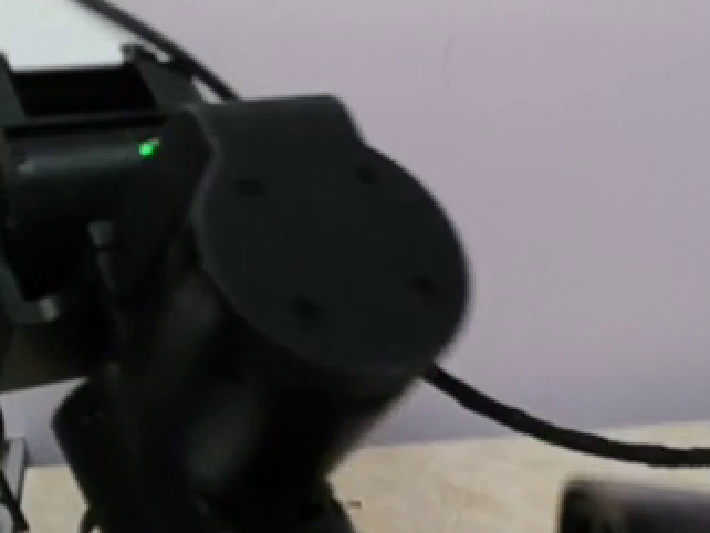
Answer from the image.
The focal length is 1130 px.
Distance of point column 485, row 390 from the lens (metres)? 0.909 m
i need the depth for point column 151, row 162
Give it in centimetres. 24.0 cm
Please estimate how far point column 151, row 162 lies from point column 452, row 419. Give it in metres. 0.689 m
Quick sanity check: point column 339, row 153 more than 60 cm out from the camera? Nope
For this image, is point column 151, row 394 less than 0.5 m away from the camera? Yep
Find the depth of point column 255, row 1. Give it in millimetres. 786 mm
